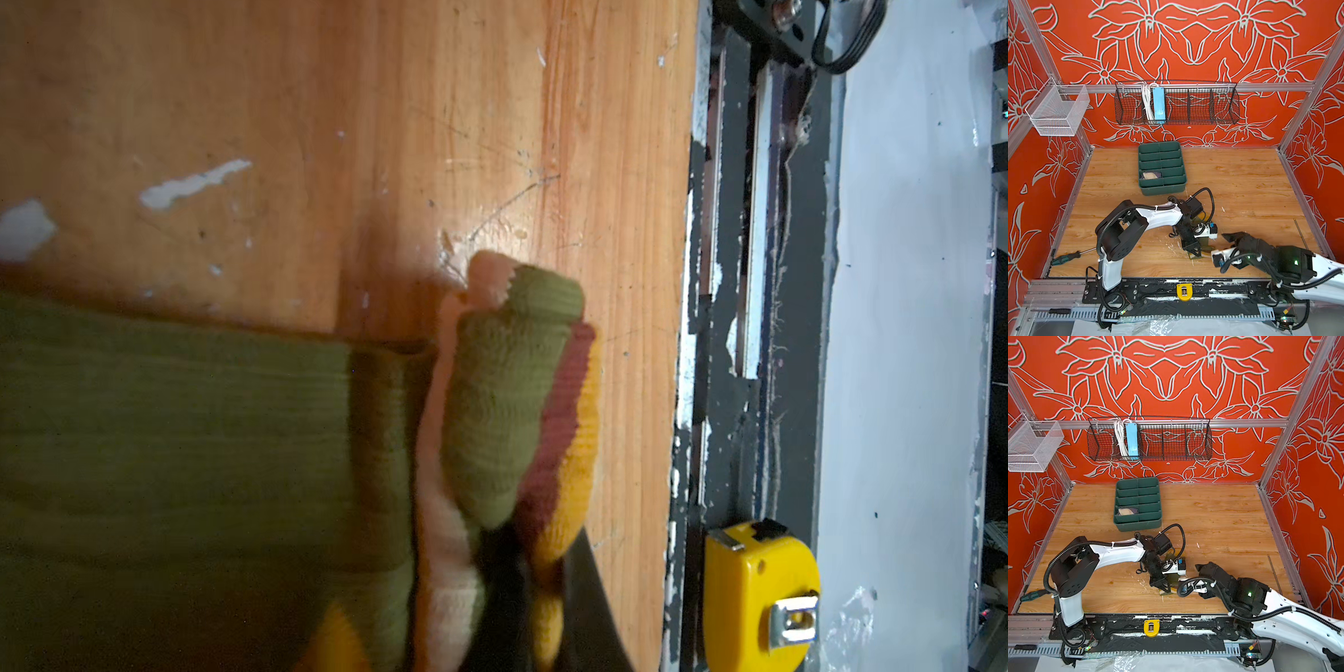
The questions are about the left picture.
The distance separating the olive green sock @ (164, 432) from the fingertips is 7.8 centimeters.
